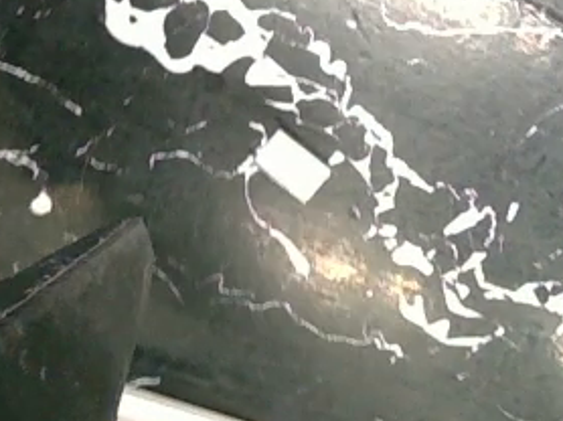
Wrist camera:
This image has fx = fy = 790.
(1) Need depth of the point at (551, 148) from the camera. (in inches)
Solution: 9.7 inches.
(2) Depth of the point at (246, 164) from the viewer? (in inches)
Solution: 9.1 inches.
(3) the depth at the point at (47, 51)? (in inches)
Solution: 8.3 inches.
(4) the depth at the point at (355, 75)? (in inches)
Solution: 8.9 inches.
